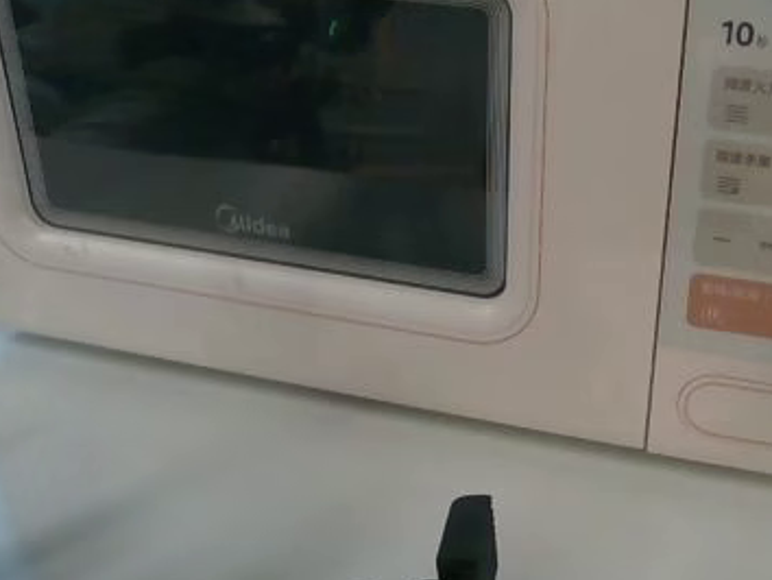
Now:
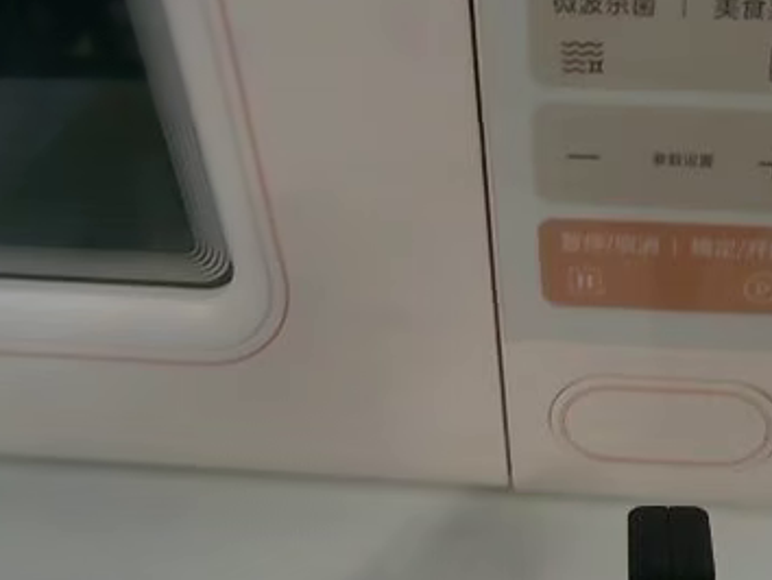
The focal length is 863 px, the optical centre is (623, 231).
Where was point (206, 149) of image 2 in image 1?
[510, 214]
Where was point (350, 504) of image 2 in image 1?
[537, 453]
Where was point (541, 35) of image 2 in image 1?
[708, 172]
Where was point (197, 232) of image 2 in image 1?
[489, 264]
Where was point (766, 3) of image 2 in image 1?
out of view
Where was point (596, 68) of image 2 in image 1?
[735, 192]
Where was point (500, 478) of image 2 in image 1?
[638, 442]
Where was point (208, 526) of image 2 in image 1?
[450, 452]
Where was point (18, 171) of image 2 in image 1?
[397, 216]
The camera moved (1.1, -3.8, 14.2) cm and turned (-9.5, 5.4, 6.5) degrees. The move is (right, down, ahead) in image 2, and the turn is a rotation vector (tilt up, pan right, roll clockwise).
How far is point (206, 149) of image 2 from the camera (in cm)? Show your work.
Match in image 1: (510, 214)
Lens distortion: small
With the camera's turn undone = (510, 214) rotated by (9.5, -5.4, -6.5) degrees = (414, 86)
Parallax in x = 414 − 206 = 208 px
Pixels from centre = 414 − 623 = -209 px
Depth = (focal length × move right − pixels from centre × move ahead) ÷ parallax = (863 × 1.1 − (-209) × 14.2) ÷ 208 = (949.3 − (-2967.8)) ÷ 208 = 3917.1 ÷ 208 = 18.8 cm
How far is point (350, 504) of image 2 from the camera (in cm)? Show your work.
Match in image 1: (537, 453)
Lens distortion: small
With the camera's turn undone = (537, 453) rotated by (9.5, -5.4, -6.5) degrees = (475, 320)
Parallax in y = 320 − 504 = -184 px
Pixels from centre = 320 − 231 = 89 px
Depth = (focal length × move down − pixels from centre × move ahead) ÷ parallax = (863 × (-3.8) − 89 × 14.2) ÷ (-184) = (-3279.4 − 1263.8) ÷ (-184) = -4543.2 ÷ (-184) = 24.7 cm
